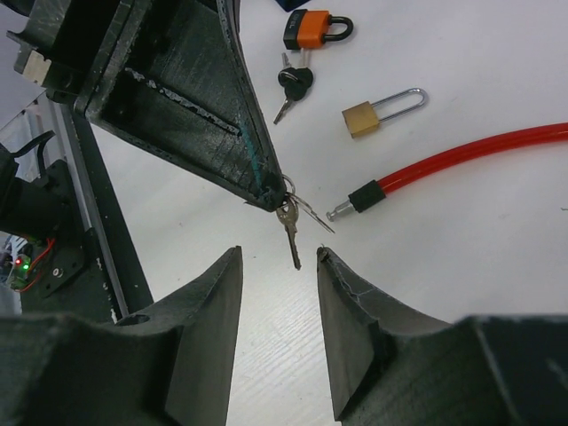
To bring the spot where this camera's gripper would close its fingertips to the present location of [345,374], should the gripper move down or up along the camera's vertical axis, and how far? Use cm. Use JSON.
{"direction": "down", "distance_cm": 2.3}

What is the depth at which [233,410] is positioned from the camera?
0.262 metres

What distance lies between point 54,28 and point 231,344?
0.116 meters

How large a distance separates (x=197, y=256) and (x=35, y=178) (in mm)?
316

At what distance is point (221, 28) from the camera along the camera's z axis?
0.431 ft

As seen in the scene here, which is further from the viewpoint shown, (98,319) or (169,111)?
(98,319)

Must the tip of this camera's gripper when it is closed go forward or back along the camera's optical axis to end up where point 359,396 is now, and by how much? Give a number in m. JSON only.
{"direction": "back", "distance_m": 0.078}

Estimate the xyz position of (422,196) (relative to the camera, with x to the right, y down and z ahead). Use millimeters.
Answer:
(108, -14, 268)

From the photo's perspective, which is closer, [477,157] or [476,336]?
[476,336]

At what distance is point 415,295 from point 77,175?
442 millimetres

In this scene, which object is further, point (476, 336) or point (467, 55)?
point (467, 55)

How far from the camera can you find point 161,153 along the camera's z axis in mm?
136

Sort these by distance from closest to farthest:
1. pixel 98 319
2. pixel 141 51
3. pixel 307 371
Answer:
1. pixel 141 51
2. pixel 307 371
3. pixel 98 319

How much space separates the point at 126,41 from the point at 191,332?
0.105m

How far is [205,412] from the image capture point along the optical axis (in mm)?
80

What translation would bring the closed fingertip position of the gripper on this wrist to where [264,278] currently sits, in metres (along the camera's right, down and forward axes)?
(-0.015, 0.038, 0.146)

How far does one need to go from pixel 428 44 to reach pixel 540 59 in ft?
0.301

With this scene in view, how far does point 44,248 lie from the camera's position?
16.11 inches

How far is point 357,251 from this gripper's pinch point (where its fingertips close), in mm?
137

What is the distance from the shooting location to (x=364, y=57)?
0.347m

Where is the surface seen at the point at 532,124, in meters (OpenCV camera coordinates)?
(0.186, -0.067, 0.257)

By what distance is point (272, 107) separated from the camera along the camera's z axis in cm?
36.9

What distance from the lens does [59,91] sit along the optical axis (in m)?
0.118

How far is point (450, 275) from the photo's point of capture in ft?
0.784

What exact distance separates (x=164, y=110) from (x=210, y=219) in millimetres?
212

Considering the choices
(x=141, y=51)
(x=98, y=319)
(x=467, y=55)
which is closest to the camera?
(x=141, y=51)

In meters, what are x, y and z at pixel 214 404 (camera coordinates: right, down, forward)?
(-0.017, 0.047, 0.086)
